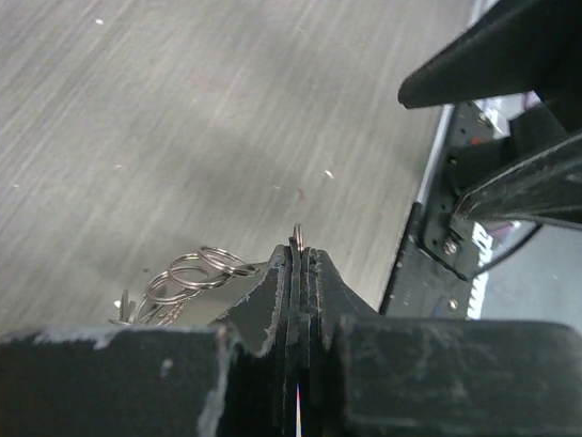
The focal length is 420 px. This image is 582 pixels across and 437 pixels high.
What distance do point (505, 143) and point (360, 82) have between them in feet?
0.483

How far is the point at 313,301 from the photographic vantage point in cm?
9.3

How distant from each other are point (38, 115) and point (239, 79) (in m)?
0.135

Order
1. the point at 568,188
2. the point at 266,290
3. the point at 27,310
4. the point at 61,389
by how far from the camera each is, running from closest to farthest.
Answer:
the point at 61,389 < the point at 266,290 < the point at 568,188 < the point at 27,310

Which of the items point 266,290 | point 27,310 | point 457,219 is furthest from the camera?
point 457,219

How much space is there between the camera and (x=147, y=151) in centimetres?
26.6

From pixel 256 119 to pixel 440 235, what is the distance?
0.702 feet

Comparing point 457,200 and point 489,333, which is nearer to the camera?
point 489,333

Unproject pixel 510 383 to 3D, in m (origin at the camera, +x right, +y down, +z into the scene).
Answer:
(0.017, 0.013, 0.031)

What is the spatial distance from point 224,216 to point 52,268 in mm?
106

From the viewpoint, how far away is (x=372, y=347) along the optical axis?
3.4cm

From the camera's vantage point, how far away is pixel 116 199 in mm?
252

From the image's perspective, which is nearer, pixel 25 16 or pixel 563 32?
pixel 563 32

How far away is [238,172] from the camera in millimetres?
300

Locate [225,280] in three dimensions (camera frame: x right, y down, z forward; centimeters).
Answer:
(-3.9, 3.7, 25.5)

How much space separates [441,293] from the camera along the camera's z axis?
0.400 metres

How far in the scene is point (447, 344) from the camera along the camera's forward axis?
33 mm

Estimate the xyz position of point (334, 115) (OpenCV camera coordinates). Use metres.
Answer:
(0.038, -0.089, 0.359)

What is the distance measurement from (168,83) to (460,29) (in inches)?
15.35

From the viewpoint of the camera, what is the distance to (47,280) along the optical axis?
0.227 meters

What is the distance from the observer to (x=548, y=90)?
19.3 cm

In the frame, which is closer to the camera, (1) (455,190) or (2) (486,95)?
(2) (486,95)

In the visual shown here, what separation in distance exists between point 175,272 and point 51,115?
11.3 centimetres
